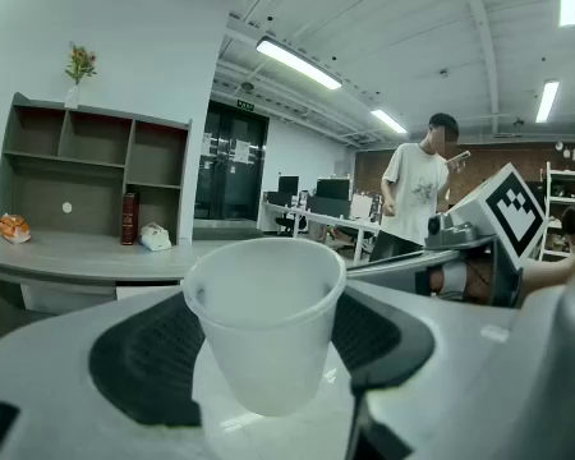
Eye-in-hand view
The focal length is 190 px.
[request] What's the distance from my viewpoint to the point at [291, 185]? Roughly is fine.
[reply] About 3.7 m from the camera.
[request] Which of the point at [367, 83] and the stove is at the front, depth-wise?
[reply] I don't see any stove in this image.
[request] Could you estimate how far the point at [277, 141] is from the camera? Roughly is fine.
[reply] Close to 4.0 m.
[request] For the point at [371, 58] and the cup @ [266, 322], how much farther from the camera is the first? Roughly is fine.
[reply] It's 1.8 m farther away.
